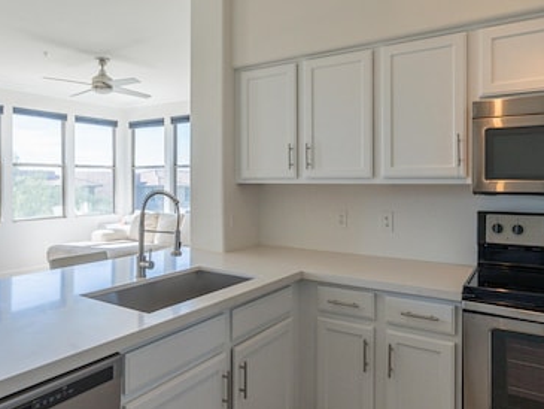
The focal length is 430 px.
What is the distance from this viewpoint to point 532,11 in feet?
6.50

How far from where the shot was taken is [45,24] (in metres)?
3.61

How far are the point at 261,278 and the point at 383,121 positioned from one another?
3.45 feet

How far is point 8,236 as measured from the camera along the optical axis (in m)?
5.77

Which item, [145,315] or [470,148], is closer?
[145,315]

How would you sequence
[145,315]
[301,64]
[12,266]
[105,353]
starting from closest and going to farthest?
[105,353], [145,315], [301,64], [12,266]

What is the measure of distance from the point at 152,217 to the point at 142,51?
274cm

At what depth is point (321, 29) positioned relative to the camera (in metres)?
2.49

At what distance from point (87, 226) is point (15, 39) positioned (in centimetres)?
363

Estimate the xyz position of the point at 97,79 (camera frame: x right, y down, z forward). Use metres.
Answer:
(-1.88, -1.33, 4.44)

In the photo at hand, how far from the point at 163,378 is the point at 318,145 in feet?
5.19

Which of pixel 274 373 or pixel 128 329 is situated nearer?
pixel 128 329

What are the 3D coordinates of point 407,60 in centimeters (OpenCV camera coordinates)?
(68, -73, 225)

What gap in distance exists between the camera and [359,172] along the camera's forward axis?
238cm

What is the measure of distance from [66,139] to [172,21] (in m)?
3.90

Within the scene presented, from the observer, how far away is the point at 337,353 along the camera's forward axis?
84.5 inches

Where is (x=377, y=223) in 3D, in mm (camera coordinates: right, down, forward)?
(630, 114, 2664)

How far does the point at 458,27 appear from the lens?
2133mm

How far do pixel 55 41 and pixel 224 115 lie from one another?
8.09ft

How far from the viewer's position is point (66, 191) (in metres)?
6.59

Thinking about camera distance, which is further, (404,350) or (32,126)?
(32,126)

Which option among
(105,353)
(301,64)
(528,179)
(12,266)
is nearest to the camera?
(105,353)

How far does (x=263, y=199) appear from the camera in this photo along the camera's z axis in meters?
3.07
